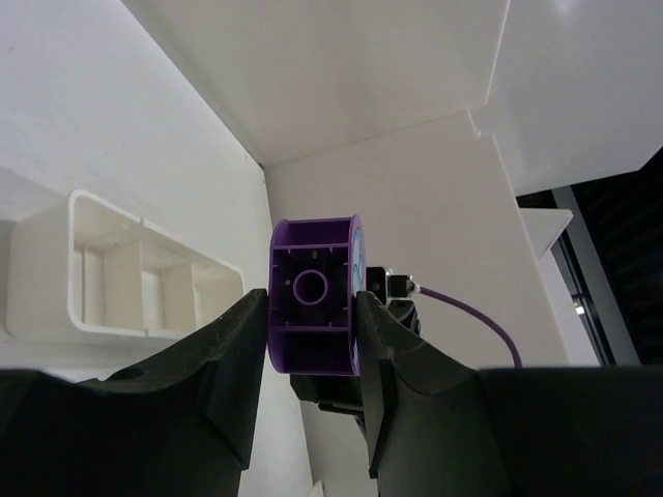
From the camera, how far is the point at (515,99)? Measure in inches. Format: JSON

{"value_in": 38.8}

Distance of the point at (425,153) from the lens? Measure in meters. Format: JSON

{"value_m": 0.945}

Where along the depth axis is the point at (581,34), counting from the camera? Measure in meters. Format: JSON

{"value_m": 0.824}

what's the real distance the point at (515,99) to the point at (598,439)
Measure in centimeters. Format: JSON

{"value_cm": 111.6}

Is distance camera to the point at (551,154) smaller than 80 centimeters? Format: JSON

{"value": false}

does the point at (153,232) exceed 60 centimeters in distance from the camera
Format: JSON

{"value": false}

